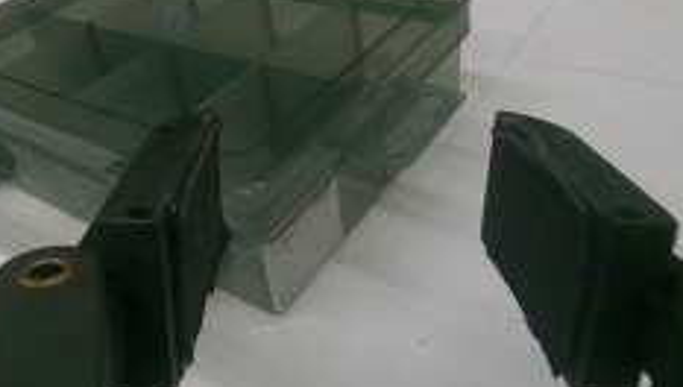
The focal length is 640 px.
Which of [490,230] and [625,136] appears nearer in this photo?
[490,230]

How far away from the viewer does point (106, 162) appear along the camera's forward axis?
0.601 feet

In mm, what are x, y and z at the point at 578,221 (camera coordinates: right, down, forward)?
(29, 3, 80)

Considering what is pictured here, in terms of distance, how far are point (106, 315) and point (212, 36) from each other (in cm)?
21.8

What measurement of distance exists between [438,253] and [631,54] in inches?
5.77

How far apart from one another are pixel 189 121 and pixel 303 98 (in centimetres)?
12.1

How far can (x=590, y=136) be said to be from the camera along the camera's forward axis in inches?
9.39

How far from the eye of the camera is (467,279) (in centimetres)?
19.2

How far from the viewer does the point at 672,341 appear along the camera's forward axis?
73mm

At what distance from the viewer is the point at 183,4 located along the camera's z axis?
303 mm

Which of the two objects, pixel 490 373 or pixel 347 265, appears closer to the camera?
pixel 490 373

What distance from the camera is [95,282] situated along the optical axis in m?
0.068

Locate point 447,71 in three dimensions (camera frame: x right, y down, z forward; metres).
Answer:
(0.039, -0.046, 0.239)

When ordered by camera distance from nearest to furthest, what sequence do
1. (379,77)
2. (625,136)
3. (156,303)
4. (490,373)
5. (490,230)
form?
1. (156,303)
2. (490,230)
3. (490,373)
4. (379,77)
5. (625,136)

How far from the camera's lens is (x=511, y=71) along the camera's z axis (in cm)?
27.8

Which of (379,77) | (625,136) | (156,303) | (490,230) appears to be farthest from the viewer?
(625,136)

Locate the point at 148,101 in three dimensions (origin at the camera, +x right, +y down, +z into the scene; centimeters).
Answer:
(-7.5, -3.6, 24.3)

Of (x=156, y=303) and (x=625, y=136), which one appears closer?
(x=156, y=303)

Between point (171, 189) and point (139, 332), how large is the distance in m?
0.017

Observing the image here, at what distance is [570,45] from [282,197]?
0.185m

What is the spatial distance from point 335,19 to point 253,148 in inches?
4.07

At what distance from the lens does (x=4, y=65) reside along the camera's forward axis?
261 mm

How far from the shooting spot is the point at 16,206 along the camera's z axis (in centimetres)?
23.9
